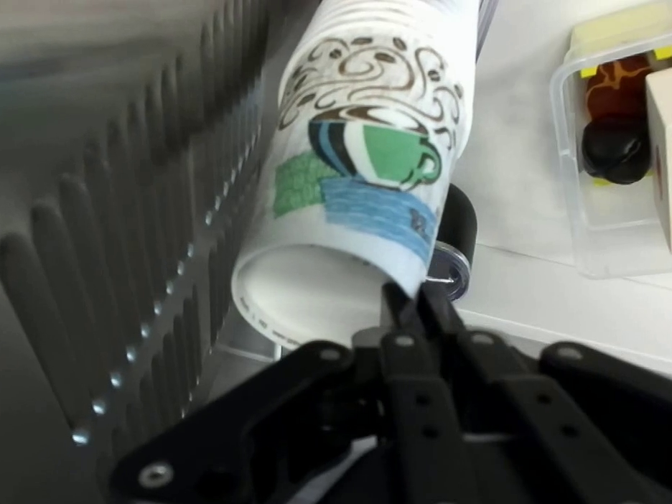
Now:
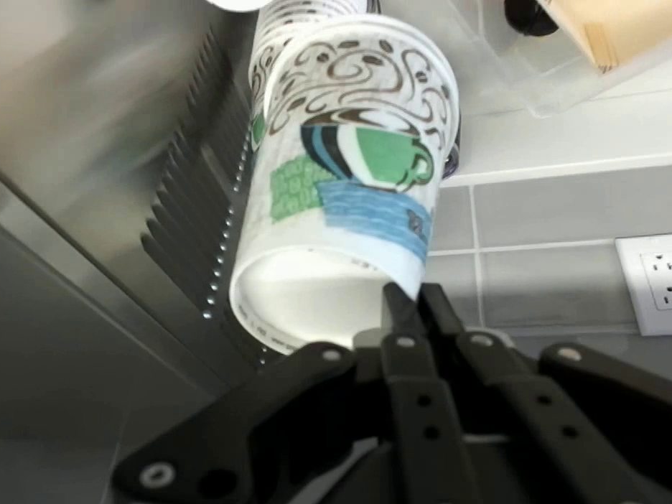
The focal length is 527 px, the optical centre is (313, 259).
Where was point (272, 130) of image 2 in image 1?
moved
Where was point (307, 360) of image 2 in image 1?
on the gripper
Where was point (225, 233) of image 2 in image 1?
[168, 286]
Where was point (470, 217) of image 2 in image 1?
hidden
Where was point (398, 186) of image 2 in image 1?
moved
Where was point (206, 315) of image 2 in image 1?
[81, 438]
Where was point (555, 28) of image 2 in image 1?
[636, 179]
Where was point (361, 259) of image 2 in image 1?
moved
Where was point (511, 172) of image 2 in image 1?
[511, 325]
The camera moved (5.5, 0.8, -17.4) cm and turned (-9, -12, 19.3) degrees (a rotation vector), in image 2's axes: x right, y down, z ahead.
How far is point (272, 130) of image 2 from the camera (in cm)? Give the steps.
In image 1: it moved, so can't triangulate
Depth ≈ 19.7 cm
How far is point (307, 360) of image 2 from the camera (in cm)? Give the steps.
In image 1: it moves with the camera, so can't triangulate
Depth ≈ 11.8 cm
